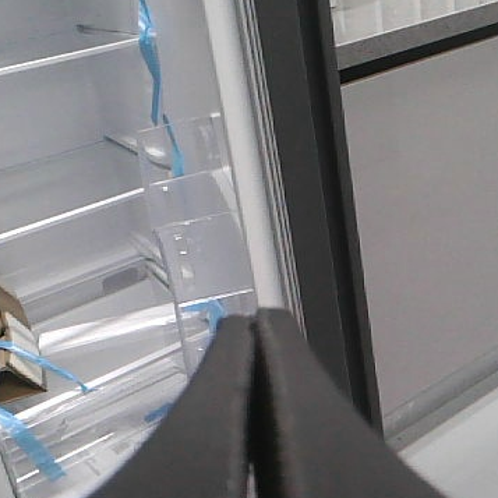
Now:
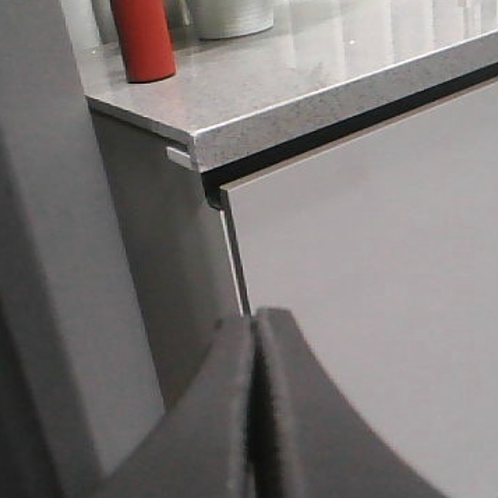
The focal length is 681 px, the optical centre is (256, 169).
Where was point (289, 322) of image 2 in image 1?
on the gripper
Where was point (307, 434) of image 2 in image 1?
on the gripper
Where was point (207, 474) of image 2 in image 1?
on the gripper
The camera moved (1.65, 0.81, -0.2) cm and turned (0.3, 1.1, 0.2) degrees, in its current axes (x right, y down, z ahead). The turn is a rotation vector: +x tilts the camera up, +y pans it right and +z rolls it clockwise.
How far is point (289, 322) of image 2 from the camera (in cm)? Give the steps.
In image 1: it moves with the camera, so can't triangulate
Depth ≈ 10.5 cm
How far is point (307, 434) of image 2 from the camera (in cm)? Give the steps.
In image 1: it moves with the camera, so can't triangulate
Depth ≈ 7.6 cm
